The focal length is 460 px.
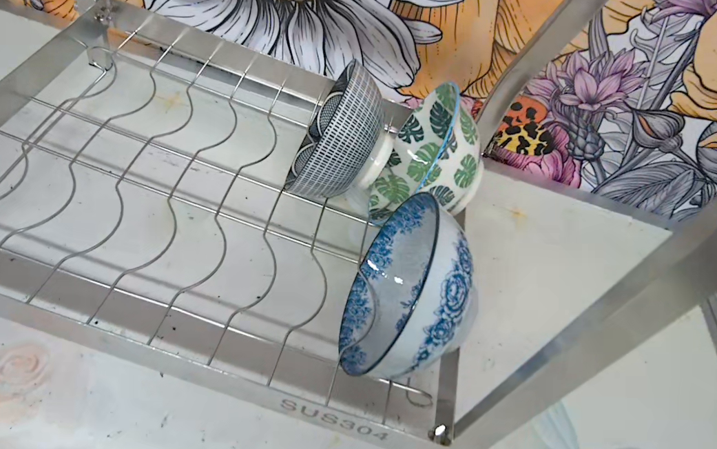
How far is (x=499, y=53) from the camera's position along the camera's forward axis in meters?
0.48

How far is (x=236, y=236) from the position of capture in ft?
1.28

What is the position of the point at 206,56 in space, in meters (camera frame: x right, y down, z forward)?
(-0.147, -0.150, 0.439)

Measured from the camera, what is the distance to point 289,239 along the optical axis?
40.2cm

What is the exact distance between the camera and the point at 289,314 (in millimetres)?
363

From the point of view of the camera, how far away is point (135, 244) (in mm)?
362

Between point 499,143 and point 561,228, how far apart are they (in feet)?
0.40

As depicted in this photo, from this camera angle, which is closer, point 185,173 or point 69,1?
point 185,173

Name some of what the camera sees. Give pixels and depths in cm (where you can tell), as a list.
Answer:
- dark gridded bowl [341,134]: 33.0 cm
- blue floral bowl [408,289]
- green-leaf bowl [437,153]

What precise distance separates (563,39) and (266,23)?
0.31 metres

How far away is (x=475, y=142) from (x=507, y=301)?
0.16 m

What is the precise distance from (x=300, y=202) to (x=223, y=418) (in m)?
0.19

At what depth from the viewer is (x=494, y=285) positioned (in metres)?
0.43

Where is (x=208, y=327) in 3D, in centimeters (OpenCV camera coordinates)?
(-11.1, 7.1, 34.0)

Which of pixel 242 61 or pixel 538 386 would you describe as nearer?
pixel 538 386

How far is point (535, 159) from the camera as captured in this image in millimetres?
571

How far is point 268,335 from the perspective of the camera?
0.35 metres
